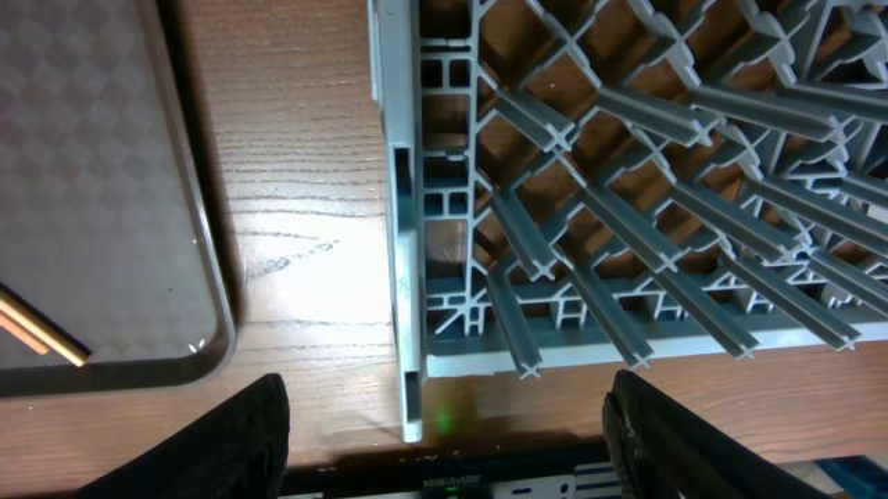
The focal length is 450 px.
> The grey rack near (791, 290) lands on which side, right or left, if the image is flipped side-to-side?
left
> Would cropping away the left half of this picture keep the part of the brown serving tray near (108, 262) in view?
no
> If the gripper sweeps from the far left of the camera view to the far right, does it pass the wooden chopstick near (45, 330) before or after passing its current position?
before
